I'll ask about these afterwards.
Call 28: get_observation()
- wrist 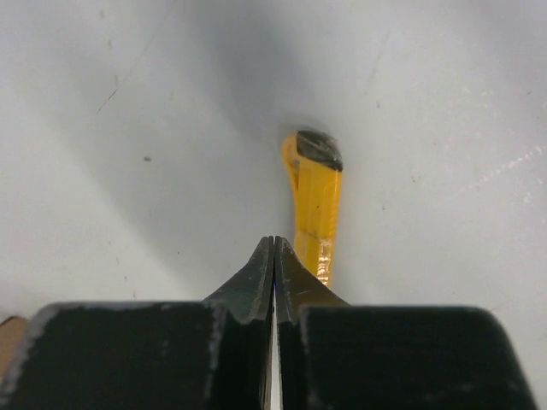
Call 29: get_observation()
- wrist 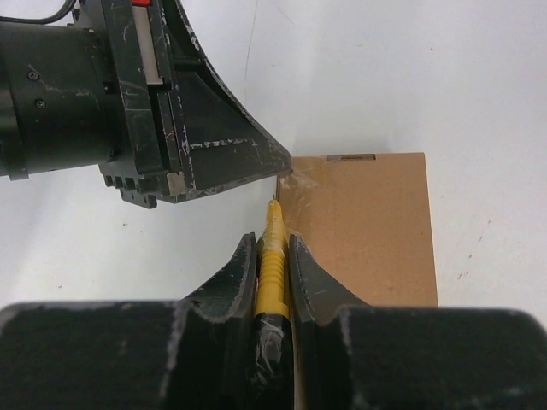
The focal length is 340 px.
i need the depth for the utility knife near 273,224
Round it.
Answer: ~14cm
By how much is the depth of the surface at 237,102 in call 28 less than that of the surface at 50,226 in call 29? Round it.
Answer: 10cm
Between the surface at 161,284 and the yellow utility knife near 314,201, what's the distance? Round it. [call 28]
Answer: ~14cm
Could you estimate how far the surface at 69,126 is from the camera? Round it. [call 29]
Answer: ~12cm
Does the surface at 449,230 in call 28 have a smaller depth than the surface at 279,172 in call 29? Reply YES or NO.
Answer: YES
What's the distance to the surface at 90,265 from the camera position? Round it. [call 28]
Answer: ~26cm
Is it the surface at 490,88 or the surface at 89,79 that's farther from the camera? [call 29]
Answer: the surface at 490,88
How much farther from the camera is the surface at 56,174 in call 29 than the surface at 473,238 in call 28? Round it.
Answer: 12cm
